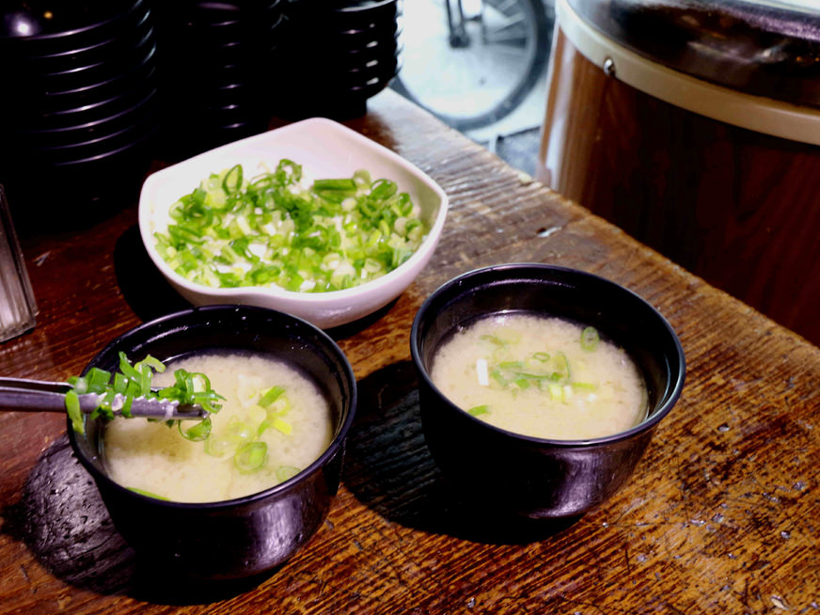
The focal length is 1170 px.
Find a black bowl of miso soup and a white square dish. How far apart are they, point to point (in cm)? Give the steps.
Black bowl of miso soup: at (239, 449), depth ≈ 44.1 cm
White square dish: at (314, 164), depth ≈ 63.9 cm
Gap in the image plane ≈ 13.7 cm
Depth gap = 63.9 - 44.1 = 19.8 cm
Distance = sqrt(gap in the image plane^2 + depth gap^2) = sqrt(13.7^2 + 19.8^2) = 24.1 cm
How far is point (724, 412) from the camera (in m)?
0.509
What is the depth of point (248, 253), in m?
0.574
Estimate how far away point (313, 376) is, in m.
0.469
